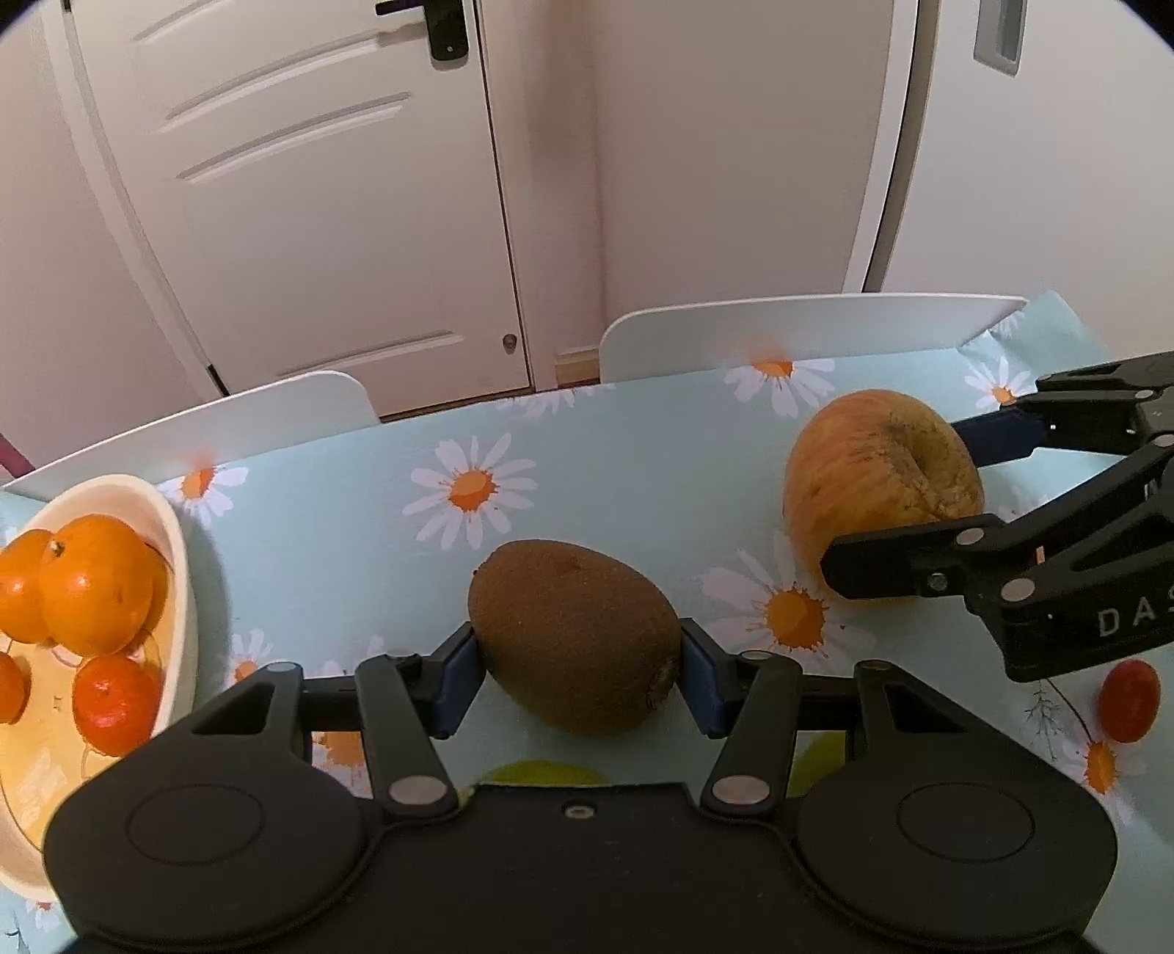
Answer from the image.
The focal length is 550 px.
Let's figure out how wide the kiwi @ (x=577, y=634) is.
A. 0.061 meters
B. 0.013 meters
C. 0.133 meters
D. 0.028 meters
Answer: A. 0.061 meters
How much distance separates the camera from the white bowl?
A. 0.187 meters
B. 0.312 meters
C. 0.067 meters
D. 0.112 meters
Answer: A. 0.187 meters
